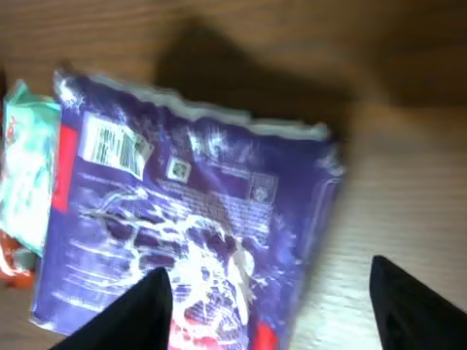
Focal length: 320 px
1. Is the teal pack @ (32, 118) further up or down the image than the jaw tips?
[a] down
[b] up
[b] up
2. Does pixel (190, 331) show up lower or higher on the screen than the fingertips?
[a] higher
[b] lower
[b] lower
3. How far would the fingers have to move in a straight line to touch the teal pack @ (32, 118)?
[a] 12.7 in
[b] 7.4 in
[b] 7.4 in
